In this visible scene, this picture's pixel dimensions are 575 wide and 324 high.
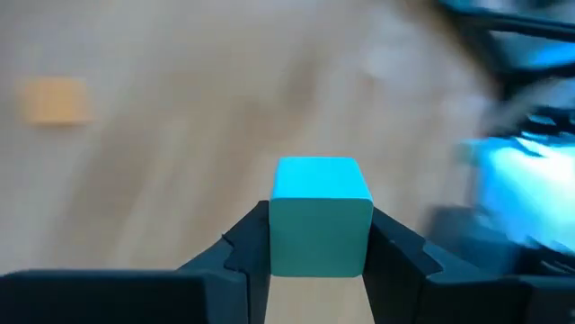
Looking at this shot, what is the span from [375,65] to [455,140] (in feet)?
0.82

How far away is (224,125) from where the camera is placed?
0.995 ft

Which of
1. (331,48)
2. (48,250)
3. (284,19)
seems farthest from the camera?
(331,48)

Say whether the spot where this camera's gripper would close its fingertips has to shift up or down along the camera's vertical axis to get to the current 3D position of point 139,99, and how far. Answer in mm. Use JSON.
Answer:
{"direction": "up", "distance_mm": 78}

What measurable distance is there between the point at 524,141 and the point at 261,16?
605 mm

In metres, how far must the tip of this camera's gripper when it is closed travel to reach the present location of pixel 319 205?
0.03

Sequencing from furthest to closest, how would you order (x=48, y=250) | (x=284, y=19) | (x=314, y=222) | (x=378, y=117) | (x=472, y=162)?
1. (x=472, y=162)
2. (x=378, y=117)
3. (x=284, y=19)
4. (x=48, y=250)
5. (x=314, y=222)

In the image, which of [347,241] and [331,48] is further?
[331,48]

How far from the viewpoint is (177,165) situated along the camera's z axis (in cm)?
27.9

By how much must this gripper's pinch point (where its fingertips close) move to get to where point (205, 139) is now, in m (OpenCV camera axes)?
(-0.096, -0.044, 0.183)

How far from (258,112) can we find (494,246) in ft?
1.71

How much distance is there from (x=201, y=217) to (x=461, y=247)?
52.0cm

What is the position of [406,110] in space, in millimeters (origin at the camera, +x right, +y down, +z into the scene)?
(188, -89, 469)

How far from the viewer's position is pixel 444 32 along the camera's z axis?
0.53 m

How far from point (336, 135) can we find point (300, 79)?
8.8cm

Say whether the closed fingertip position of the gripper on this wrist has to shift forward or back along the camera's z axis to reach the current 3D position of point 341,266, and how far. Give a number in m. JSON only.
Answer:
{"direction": "back", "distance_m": 0.018}

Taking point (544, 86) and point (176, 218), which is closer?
point (176, 218)

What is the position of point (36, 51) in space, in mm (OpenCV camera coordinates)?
(-195, -87, 221)

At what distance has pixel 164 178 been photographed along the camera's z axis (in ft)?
0.90

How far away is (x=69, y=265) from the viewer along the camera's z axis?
23.4 cm

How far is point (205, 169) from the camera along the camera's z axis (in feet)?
0.96

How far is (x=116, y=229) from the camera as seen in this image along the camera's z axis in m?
0.25

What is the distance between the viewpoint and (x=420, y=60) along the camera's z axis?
490 millimetres

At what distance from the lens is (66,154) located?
232 millimetres

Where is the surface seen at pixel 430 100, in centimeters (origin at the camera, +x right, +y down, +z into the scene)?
(24.6, -11.3, 50.6)

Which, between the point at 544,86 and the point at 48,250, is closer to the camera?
the point at 48,250

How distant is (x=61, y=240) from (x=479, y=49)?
2.401 ft
